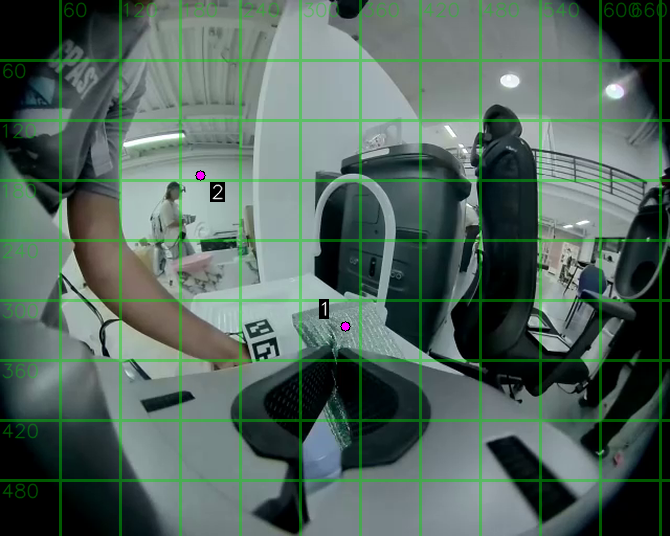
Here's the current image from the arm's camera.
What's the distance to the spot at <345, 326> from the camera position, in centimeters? 12.2
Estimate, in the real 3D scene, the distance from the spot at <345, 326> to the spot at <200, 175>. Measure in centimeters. 430.1
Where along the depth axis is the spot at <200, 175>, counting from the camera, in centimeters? 248.8
